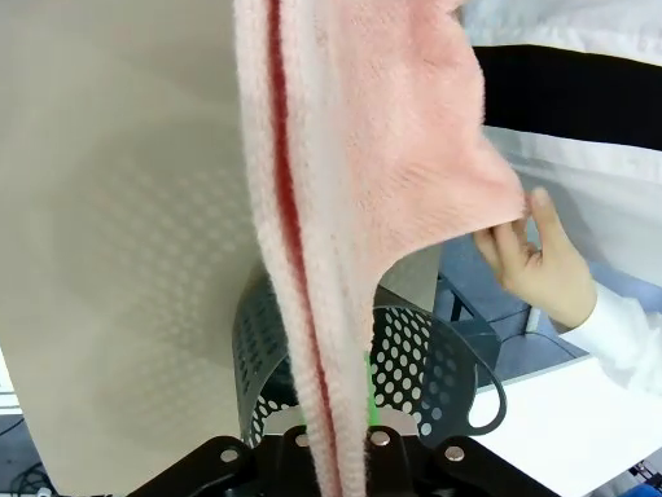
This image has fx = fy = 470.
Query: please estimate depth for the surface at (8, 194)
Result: ~430 mm
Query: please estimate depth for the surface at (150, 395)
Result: ~569 mm
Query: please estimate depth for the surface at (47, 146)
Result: ~431 mm
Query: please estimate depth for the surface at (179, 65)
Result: ~454 mm
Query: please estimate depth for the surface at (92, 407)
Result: ~544 mm
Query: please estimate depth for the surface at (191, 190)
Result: ~503 mm
